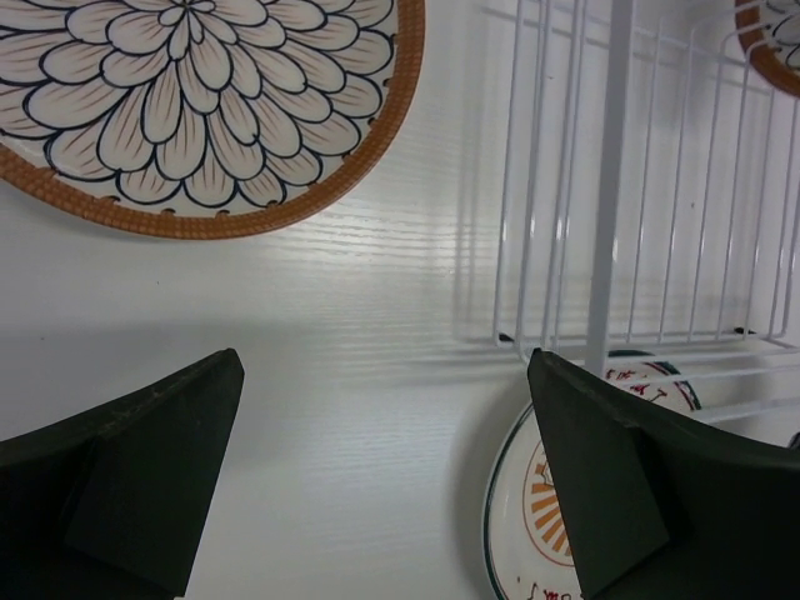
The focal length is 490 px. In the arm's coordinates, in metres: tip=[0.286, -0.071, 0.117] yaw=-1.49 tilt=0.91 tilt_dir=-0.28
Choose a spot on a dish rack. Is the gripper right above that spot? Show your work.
Dish rack: at (651, 178)
Where the gripper would land: (299, 328)
Gap right in the image ≈ 0.249 m
Gap up in the image ≈ 0.094 m
Image right, in the arm's axes = (cos(yaw), sin(yaw)) = (cos(-1.49), sin(-1.49)) = (0.081, -0.997)
Image up, in the arm's axes = (-sin(yaw), cos(yaw)) = (0.997, 0.081)
Move = gap right × image right + gap up × image up = 0.249 × (0.081, -0.997) + 0.094 × (0.997, 0.081) = (0.114, -0.241) m
Target = tip + move = (0.286, -0.071) + (0.114, -0.241) = (0.400, -0.312) m
Distance to move = √(0.114² + (-0.241)²) = 0.267 m
Lined up (within 0.02 m)? 0.267 ≥ 0.02, so no
